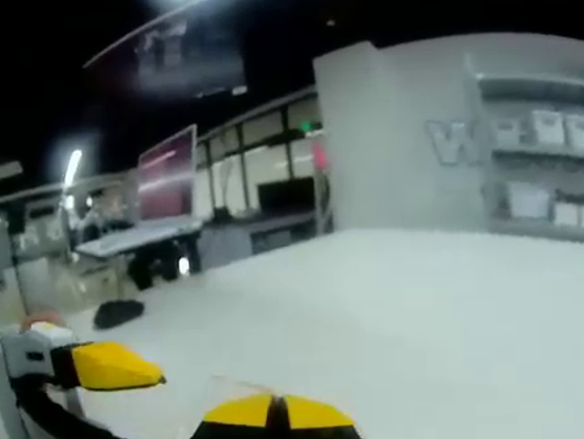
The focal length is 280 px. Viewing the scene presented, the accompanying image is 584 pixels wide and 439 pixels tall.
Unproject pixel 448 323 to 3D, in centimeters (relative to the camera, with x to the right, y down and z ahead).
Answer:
(21.0, 12.6, 30.6)

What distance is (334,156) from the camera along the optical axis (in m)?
2.918

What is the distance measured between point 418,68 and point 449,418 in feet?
10.176

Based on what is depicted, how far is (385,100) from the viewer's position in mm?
2628

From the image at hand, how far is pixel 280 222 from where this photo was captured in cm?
265.1

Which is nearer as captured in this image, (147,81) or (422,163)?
(147,81)

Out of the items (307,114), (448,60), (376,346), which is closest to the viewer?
(376,346)

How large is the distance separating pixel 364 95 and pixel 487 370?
298.1 centimetres

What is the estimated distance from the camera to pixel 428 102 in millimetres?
2415

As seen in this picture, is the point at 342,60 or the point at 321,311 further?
the point at 342,60

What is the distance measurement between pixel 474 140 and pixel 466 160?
224 mm

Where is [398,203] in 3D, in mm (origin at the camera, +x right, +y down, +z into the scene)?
(1077, -187, 2681)

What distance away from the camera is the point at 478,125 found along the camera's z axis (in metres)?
2.163

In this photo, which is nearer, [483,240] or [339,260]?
[339,260]

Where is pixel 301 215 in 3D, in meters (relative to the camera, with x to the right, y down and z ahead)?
(0.102, -0.041, 2.863)

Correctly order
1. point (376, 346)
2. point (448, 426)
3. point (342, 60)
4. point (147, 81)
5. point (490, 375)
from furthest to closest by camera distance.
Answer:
point (342, 60), point (147, 81), point (376, 346), point (490, 375), point (448, 426)

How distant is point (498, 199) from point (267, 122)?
336.9cm

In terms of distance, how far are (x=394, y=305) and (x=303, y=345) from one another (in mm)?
169

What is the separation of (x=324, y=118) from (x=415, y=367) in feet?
9.772

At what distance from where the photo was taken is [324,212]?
2980 mm

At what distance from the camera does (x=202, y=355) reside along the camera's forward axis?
284 millimetres

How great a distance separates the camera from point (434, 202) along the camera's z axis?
8.190ft

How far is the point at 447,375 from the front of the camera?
0.204 m
